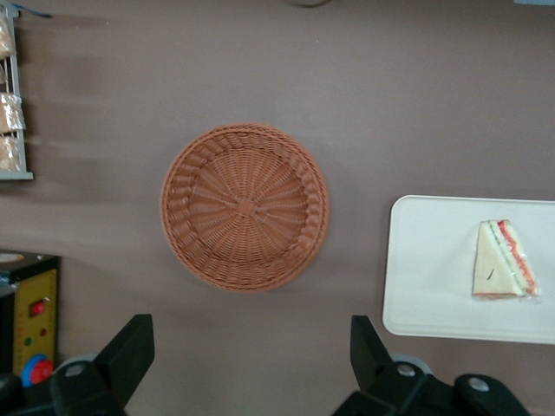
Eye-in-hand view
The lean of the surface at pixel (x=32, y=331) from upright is 1 deg.
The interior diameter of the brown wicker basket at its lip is 27.4 cm.
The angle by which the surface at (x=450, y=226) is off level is 1 deg.
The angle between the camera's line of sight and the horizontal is 84 deg.
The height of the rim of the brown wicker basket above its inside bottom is 4.5 cm.
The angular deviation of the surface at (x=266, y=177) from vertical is 89 deg.
